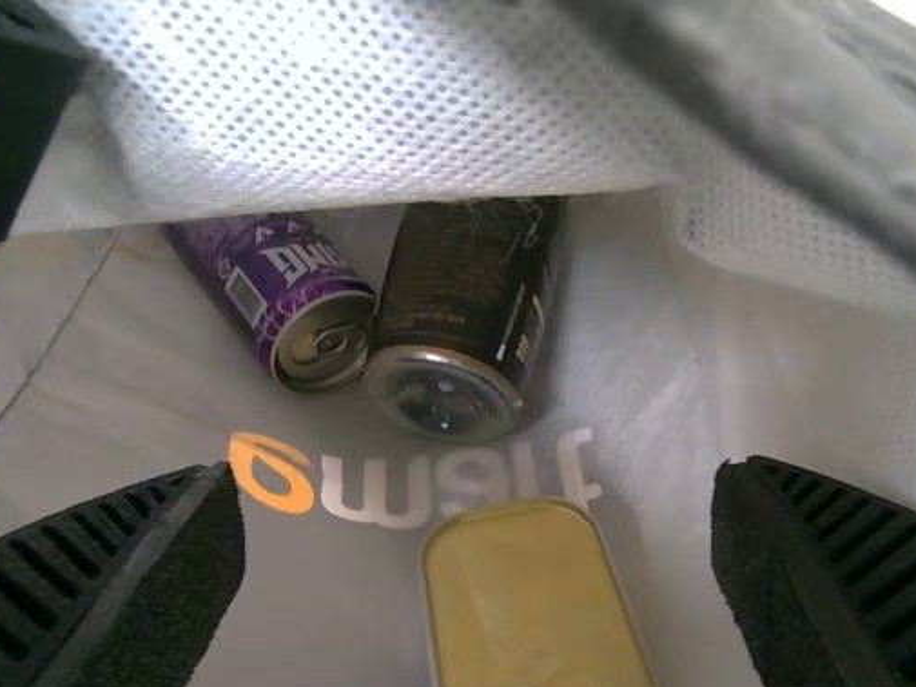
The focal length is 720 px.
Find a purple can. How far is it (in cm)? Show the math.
Pixel: (274, 272)
Opposite edges: (244, 316), (332, 249)
Size in pixels = sqrt((332 - 244)^2 + (316 - 249)^2) = 111 px
True size: about 4.3 cm
Distance = focal length * true size / size in pixels = 720 * 4.3 / 111 = 27.9 cm
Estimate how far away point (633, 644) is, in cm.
20.1
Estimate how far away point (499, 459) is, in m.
0.29
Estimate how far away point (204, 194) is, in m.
0.08
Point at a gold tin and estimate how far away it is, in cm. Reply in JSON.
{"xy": [525, 635], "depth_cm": 20.1}
